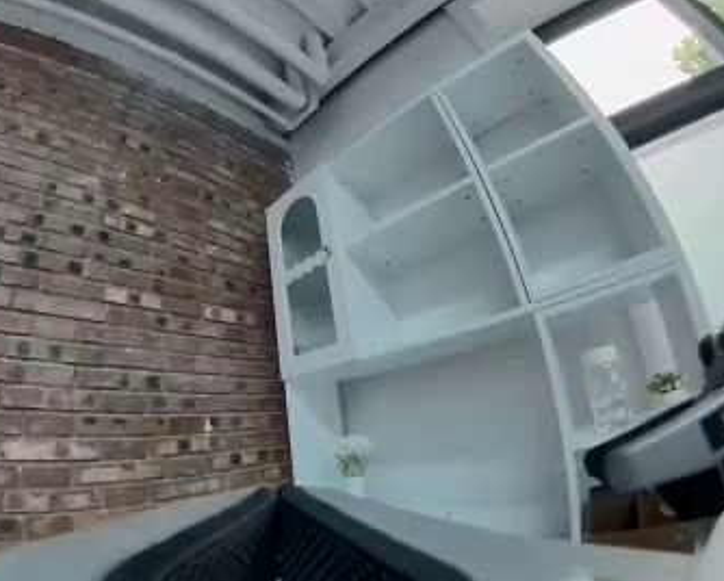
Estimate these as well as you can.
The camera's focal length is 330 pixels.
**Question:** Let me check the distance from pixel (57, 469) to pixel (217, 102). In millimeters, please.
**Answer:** 1590

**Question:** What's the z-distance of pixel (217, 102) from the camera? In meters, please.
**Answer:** 1.366

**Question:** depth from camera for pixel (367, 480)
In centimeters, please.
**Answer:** 99.7

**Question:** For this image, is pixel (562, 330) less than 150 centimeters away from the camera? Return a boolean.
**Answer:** true

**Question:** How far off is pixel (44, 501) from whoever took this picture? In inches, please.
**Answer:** 15.4

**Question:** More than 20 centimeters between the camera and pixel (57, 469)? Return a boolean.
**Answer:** true

